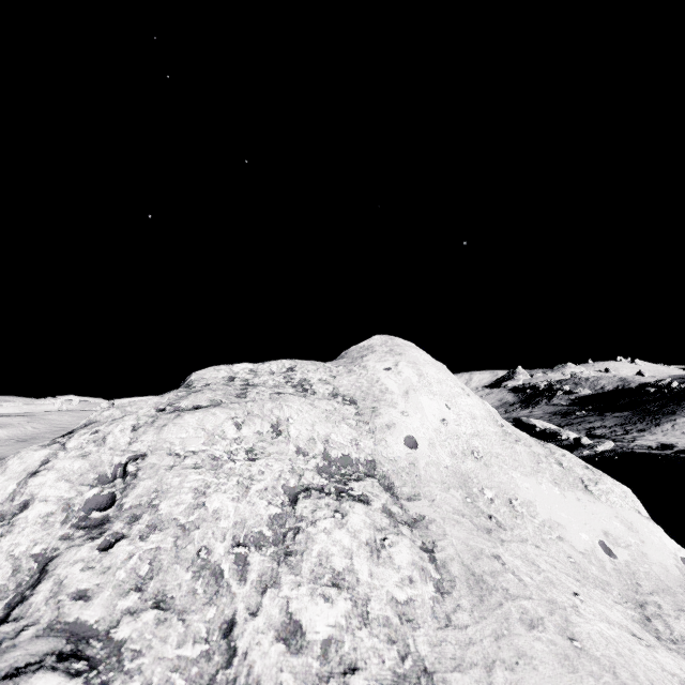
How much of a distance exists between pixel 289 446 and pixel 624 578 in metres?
1.44

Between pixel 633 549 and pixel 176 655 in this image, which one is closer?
pixel 176 655

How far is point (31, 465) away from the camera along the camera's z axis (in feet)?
3.82

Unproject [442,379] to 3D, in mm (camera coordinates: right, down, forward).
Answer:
(599, 221, 2049)

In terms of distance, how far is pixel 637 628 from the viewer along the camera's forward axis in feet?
3.53

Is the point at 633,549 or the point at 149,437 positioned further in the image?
the point at 633,549

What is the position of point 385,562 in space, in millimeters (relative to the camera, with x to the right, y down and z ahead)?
(121, 612, 953)

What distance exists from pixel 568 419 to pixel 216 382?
39.8 m

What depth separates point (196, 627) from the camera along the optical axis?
0.78 metres

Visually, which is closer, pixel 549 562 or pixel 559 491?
pixel 549 562

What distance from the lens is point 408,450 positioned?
157cm

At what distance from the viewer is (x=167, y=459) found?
113cm

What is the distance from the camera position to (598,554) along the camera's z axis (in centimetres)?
144

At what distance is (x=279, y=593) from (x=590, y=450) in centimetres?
926

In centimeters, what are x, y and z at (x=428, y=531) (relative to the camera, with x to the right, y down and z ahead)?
(29, 64, 117)

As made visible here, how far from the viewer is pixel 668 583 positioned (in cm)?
139

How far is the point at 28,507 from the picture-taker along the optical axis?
103 cm

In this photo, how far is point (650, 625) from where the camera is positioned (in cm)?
115

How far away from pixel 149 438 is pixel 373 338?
6.17 feet

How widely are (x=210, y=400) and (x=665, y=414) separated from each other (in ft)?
117

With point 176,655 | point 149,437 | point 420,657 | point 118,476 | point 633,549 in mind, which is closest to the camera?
point 176,655

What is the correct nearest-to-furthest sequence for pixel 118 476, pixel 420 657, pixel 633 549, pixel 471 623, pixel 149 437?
pixel 420 657 → pixel 471 623 → pixel 118 476 → pixel 149 437 → pixel 633 549

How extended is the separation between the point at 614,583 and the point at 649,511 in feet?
12.9
